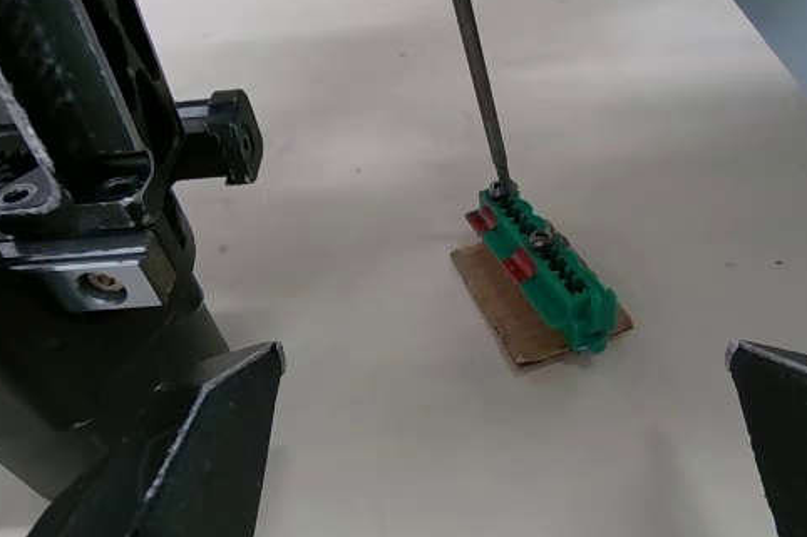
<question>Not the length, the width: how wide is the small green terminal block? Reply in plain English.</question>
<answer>The span of the small green terminal block from edge to edge is 0.014 metres.</answer>
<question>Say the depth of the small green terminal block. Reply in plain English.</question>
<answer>The camera's distance to the small green terminal block comes out to 0.133 metres.</answer>
